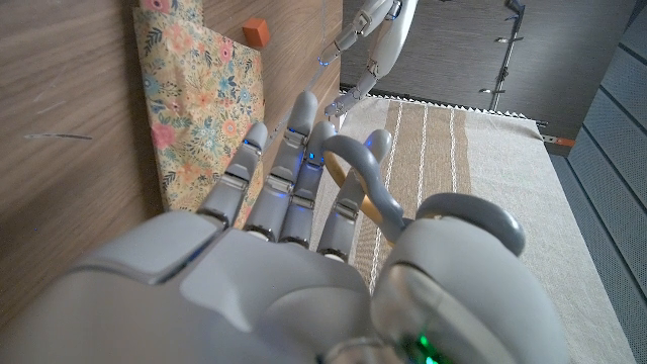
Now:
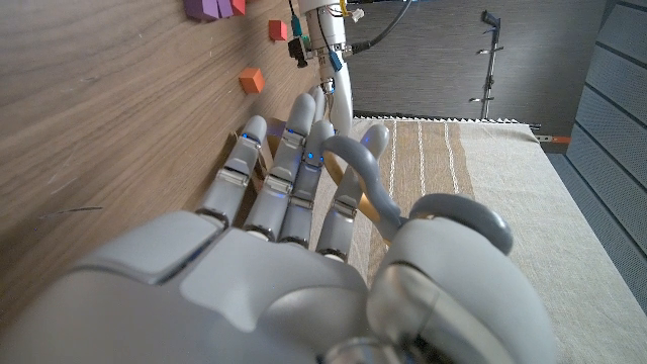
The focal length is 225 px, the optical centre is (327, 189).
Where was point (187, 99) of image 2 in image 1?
hidden
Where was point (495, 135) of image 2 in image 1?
[501, 128]
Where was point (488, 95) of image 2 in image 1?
[500, 87]
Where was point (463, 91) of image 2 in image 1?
[475, 80]
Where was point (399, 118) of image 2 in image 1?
[406, 100]
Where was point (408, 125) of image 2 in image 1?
[414, 108]
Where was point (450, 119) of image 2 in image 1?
[457, 107]
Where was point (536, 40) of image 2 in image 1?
[558, 34]
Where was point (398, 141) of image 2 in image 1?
[402, 123]
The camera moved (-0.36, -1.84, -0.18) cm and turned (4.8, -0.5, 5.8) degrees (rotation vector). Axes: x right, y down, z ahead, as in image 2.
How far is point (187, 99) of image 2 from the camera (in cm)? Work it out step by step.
Same point in image 1: hidden, so can't triangulate
Estimated depth ≈ 27.6 cm
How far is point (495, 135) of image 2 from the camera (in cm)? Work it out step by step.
Same point in image 1: (501, 128)
Lens distortion: small
Without the rotation = (501, 128) rotated by (-4.8, 0.5, -5.8) degrees = (494, 131)
Shift in y = 131 − 135 = -4 px, too small to triangulate
Estimated depth ≈ 97.7 cm
